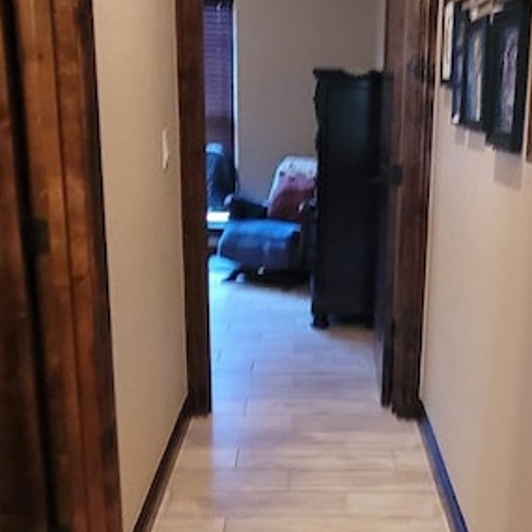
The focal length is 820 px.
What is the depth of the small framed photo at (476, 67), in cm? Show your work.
Edges: (476, 19), (471, 130)
Real size ≈ 32.9 cm
Size in pixels = √((476 - 471)² + (130 - 19)²) = 111 px
Depth = focal length × real size / size in pixels = 820 × 32.9 / 111 = 243.0 cm
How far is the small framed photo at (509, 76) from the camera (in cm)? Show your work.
Edges: (513, 0), (506, 152)
Real size ≈ 37.5 cm
Size in pixels = √((513 - 506)² + (152 - 0)²) = 152 px
Depth = focal length × real size / size in pixels = 820 × 37.5 / 152 = 202.3 cm
